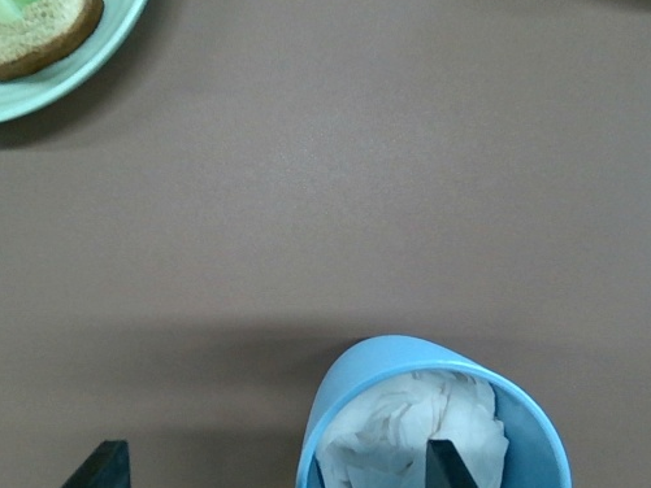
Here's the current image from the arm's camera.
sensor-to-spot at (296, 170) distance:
24.3 centimeters
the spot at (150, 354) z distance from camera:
23.9 centimeters
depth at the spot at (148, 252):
24.0 centimeters
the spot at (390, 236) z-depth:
24.4 centimeters
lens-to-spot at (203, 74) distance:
24.1 centimeters
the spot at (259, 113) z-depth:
24.2 centimeters
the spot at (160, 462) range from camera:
23.9 centimeters
